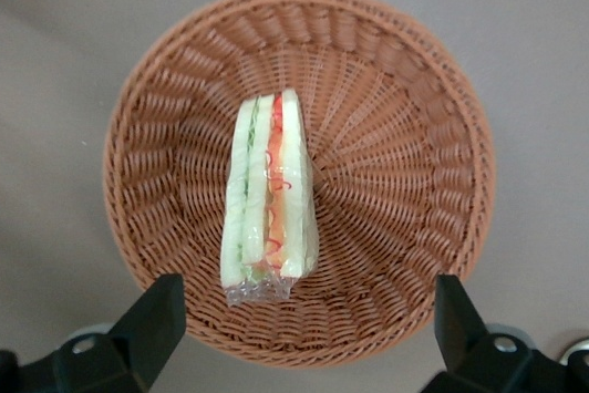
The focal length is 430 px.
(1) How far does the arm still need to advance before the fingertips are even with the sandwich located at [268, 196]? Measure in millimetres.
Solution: 117 mm.
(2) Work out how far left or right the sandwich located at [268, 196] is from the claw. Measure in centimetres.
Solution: Left: 3.7 cm.
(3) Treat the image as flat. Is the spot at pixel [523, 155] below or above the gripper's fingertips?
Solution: Above.
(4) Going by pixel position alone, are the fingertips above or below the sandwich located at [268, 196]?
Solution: Below.
